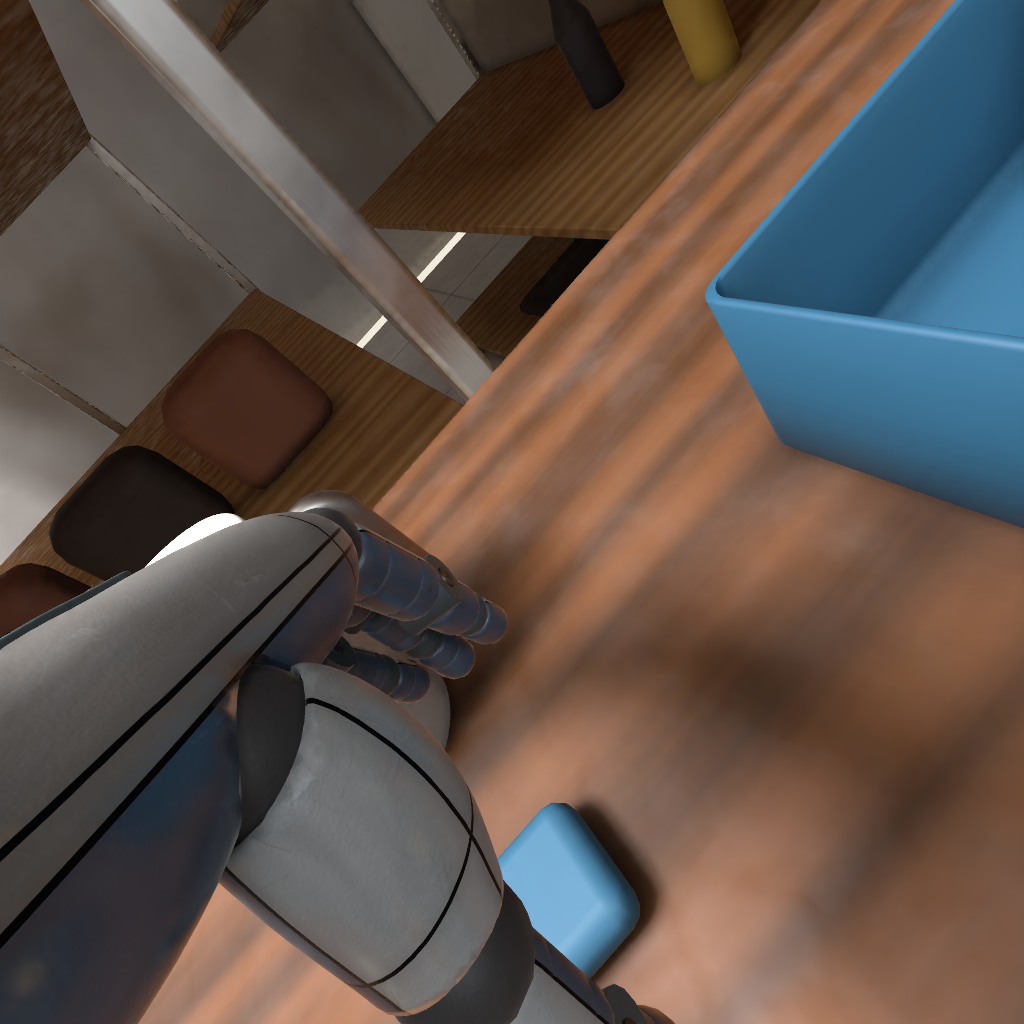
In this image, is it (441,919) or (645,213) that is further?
(645,213)

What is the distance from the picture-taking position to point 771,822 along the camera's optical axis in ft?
0.598

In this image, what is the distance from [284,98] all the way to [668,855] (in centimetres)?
316.5

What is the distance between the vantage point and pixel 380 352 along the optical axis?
2.855m

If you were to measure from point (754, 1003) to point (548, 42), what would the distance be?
7.057 ft

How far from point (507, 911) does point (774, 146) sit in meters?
0.431

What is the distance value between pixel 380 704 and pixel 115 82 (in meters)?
3.118

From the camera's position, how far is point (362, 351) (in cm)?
114.3

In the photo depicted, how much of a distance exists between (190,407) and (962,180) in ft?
3.132

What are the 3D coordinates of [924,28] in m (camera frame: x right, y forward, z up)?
(0.234, 0.355, 0.274)

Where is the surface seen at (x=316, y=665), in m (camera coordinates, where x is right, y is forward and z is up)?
(-0.027, 0.086, -0.021)

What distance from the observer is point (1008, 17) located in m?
0.226

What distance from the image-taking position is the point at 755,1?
43.07 inches

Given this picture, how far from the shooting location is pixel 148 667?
0.219 feet

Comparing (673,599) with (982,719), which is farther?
(673,599)

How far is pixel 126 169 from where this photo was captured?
1836 mm

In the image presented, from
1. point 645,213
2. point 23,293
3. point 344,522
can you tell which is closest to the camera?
point 344,522

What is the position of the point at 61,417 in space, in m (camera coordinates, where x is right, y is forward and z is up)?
(-1.888, 2.627, 0.396)

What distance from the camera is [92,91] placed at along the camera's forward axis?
2301 mm

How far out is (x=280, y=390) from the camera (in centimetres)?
98.7

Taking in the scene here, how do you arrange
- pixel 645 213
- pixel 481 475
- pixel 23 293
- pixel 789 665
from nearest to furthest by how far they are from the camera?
1. pixel 789 665
2. pixel 481 475
3. pixel 645 213
4. pixel 23 293

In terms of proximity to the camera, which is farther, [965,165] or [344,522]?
[965,165]

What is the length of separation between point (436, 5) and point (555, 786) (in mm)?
2415
